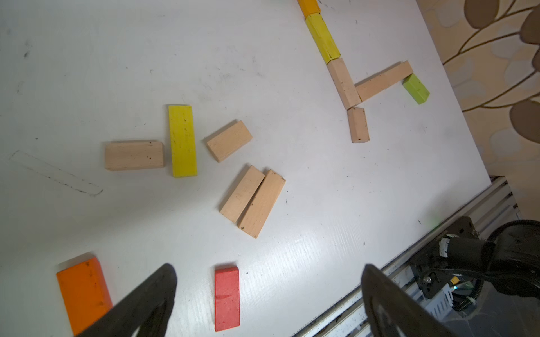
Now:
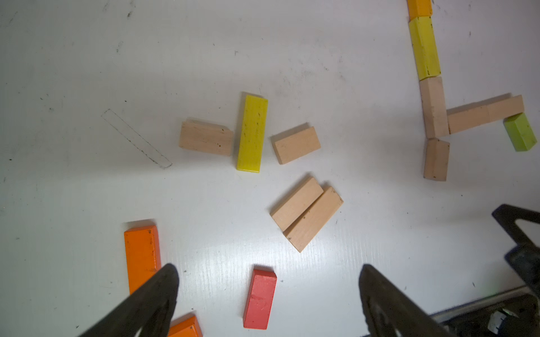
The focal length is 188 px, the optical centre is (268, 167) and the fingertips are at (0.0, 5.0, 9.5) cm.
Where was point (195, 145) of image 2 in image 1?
[124, 163]
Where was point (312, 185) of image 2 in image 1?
[253, 173]
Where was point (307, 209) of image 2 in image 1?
[253, 196]
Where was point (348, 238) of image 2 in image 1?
[300, 213]
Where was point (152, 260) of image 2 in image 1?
[96, 293]
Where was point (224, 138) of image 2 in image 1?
[153, 150]
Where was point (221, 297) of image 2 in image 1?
[186, 310]
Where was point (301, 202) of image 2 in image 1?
[245, 192]
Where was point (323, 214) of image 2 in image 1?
[269, 197]
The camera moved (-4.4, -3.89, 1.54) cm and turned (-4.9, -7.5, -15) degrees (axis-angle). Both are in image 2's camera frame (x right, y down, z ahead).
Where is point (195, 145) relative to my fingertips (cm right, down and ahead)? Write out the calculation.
In image 1: (124, 163)
Lens distortion: small
Without the rotation = (124, 163) rotated by (4.9, 7.5, 15) degrees = (165, 116)
Parallax in x = 165 − 195 = -30 px
Pixels from centre = 165 − 268 = -103 px
Depth = (focal length × move right − pixels from centre × move ahead) ÷ parallax = (188 × (-4.4) − (-103) × 1.54) ÷ (-30) = (-827.2 − (-158.62)) ÷ (-30) = -668.58 ÷ (-30) = 22.3 cm
Right of the camera = (x − centre x) × depth ÷ focal length = (195 − 268) × 22.3 ÷ 188 = -8.7 cm
Down from the camera = (y − centre y) × depth ÷ focal length = (145 − 167) × 22.3 ÷ 188 = -2.6 cm
Offset = (right, down, depth) − fingertips = (-8.7, -2.6, 22.3) − (0.0, 5.0, 9.5) = (-8.7, -7.6, 12.8) cm
Between the fingers? no
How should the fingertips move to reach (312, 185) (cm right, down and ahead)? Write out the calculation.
In image 1: (253, 173)
Lens distortion: small
Without the rotation = (253, 173) rotated by (4.9, 7.5, 15) degrees = (278, 156)
Parallax in x = 278 − 312 = -34 px
Pixels from centre = 278 − 268 = 10 px
Depth = (focal length × move right − pixels from centre × move ahead) ÷ parallax = (188 × (-4.4) − 10 × 1.54) ÷ (-34) = (-827.2 − 15.4) ÷ (-34) = -842.6 ÷ (-34) = 24.8 cm
Right of the camera ≈ 5.8 cm
Down from the camera ≈ 2.2 cm
Offset = (right, down, depth) − fingertips = (5.8, 2.2, 24.8) − (0.0, 5.0, 9.5) = (5.8, -2.8, 15.3) cm
Between the fingers? no
